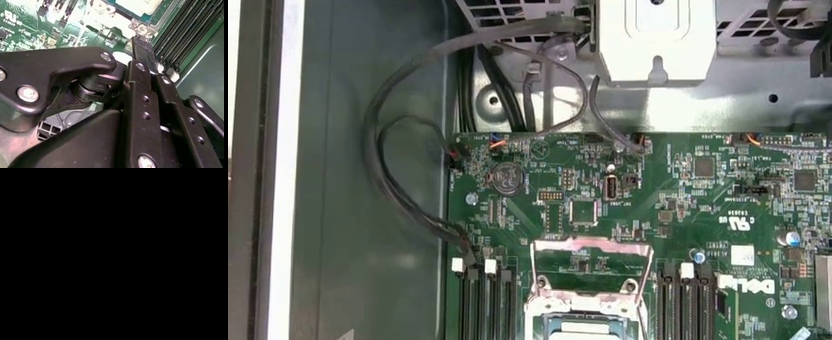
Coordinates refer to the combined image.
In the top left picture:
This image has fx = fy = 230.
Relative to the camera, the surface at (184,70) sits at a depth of 9.8 inches.
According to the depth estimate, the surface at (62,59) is 3.9 inches from the camera.
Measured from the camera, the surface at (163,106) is 4.4 inches away.
